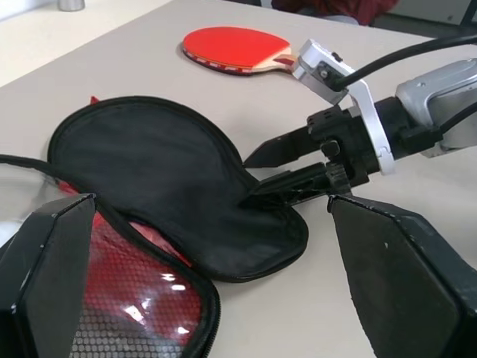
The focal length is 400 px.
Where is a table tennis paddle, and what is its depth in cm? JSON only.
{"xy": [229, 54], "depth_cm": 58.6}
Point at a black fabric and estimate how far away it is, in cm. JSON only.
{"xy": [147, 152], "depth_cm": 40.7}
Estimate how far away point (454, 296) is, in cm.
6.0
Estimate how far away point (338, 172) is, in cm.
28.8
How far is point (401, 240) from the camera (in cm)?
7.2
